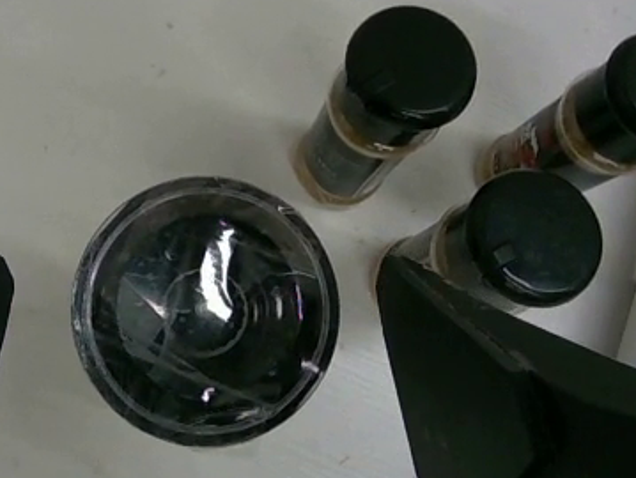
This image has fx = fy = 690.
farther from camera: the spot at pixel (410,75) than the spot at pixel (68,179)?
no

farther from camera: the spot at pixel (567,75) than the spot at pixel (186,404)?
yes

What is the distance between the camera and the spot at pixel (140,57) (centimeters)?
In camera coordinates, the spot at pixel (140,57) has a depth of 30.6 centimeters.

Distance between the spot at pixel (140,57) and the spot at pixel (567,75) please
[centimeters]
The Euclidean distance from the spot at pixel (140,57) to the spot at pixel (567,75) measures 20.5 centimeters.

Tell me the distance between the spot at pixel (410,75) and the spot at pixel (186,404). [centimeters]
The distance separating the spot at pixel (410,75) and the spot at pixel (186,404) is roughly 12.0 centimeters.

